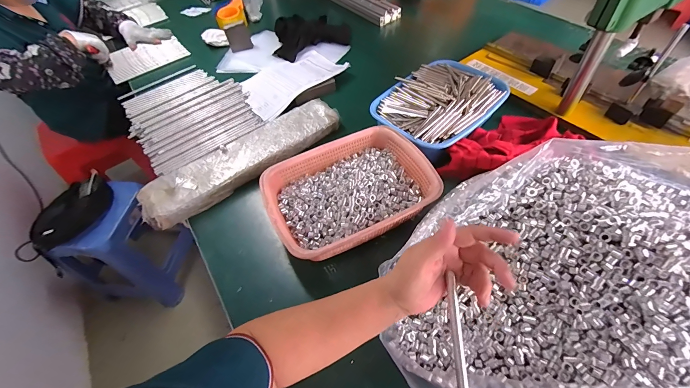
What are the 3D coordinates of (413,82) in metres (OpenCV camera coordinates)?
(0.155, -0.250, 0.696)

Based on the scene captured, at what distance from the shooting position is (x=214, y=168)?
0.639 metres

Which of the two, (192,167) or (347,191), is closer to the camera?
(347,191)

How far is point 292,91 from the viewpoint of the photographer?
2.594 ft

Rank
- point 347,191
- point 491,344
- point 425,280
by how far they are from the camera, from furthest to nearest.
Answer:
point 347,191, point 491,344, point 425,280

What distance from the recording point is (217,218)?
618mm

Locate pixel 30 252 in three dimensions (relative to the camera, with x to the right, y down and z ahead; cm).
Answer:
(-94.1, 17.6, 92.9)

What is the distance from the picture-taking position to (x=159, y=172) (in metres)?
0.638

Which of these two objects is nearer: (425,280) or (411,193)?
(425,280)

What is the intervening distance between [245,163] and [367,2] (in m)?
0.767

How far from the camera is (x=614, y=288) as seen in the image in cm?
37.9

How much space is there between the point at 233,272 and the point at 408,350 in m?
0.310

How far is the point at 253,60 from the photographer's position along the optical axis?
0.952 metres

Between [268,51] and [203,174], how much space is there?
1.735 ft

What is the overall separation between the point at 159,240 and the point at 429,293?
1489mm

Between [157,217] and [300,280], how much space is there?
0.982 ft

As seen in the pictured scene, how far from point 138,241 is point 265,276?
1165mm

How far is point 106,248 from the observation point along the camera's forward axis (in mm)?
939

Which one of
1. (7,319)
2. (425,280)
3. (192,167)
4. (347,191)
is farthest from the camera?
(7,319)

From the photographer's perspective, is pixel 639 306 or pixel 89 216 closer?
pixel 639 306

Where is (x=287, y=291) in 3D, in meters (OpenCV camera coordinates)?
(-0.095, 0.161, 0.516)

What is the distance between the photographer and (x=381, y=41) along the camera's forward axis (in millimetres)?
1068

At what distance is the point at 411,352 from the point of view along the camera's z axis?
16.52 inches
